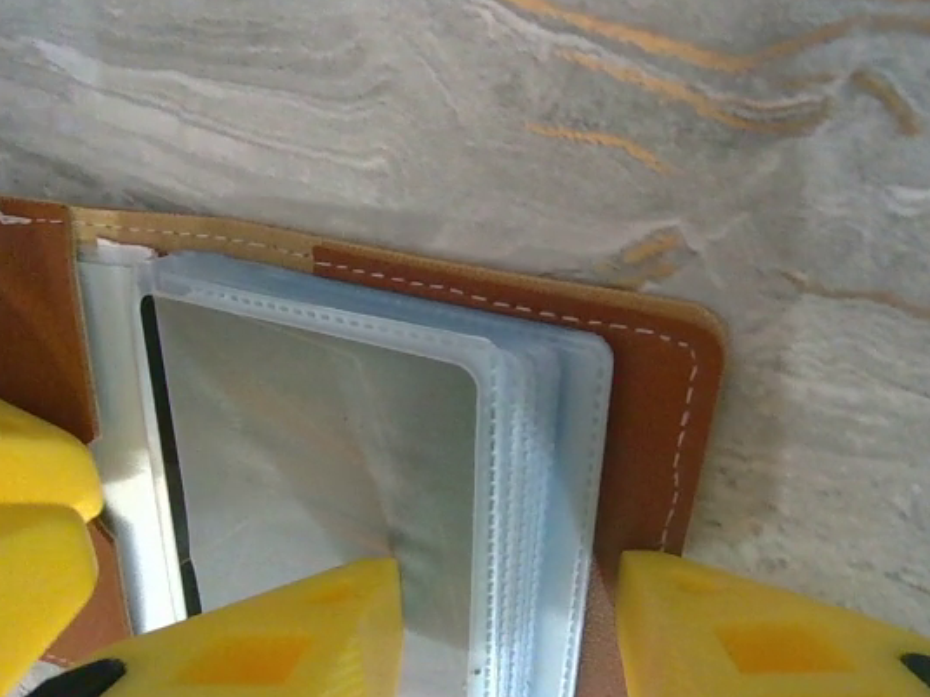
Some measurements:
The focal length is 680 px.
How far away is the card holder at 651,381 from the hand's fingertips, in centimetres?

~3.5cm

